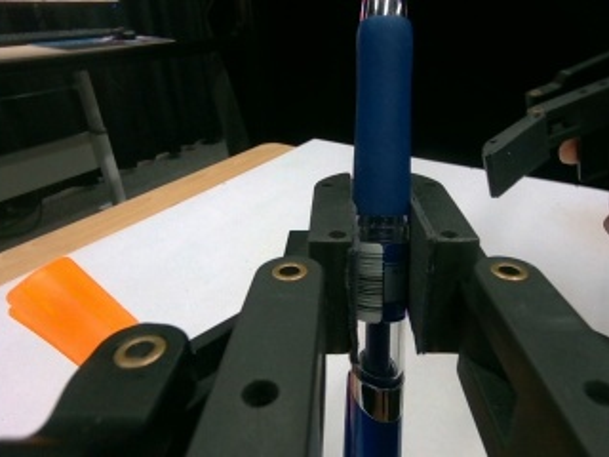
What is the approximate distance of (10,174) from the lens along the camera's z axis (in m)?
1.569

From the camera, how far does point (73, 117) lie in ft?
6.598

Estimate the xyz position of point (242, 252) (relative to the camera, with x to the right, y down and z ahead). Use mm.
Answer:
(-55, 22, 383)

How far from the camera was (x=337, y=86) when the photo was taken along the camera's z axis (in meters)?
1.147

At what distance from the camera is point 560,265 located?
0.330 metres

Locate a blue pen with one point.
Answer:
[381,115]

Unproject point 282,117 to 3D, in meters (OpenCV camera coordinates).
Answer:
(-0.068, -0.365, 1.368)

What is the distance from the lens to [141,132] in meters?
2.337

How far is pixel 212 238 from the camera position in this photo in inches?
16.01

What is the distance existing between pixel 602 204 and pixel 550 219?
2.99 inches

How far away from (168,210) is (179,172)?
194.7 centimetres

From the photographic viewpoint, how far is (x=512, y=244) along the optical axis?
0.364 metres

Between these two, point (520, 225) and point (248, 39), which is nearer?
point (520, 225)

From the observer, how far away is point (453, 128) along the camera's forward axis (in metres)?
0.867

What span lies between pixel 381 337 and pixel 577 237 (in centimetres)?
37.4

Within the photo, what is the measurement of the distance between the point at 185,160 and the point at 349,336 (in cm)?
252.4

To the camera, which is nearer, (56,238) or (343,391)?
(343,391)

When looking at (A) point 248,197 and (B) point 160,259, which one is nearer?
(B) point 160,259
